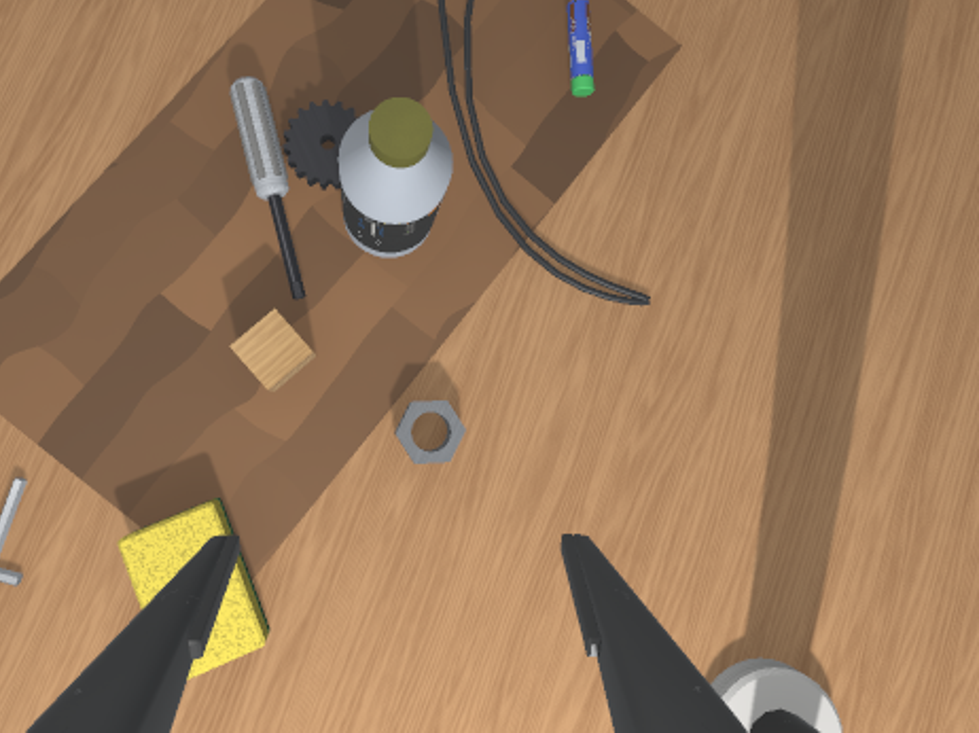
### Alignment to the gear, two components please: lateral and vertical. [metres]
0.070 metres to the left, 0.024 metres up

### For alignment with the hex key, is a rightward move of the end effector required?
No

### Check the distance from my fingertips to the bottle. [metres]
0.238 metres

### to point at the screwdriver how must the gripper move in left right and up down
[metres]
0.097 metres to the left, 0.012 metres up

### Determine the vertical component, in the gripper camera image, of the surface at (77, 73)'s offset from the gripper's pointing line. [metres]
0.064 metres up

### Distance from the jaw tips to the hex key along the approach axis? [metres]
0.228 metres

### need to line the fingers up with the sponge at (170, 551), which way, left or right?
Left

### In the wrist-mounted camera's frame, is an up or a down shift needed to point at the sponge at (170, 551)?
Down

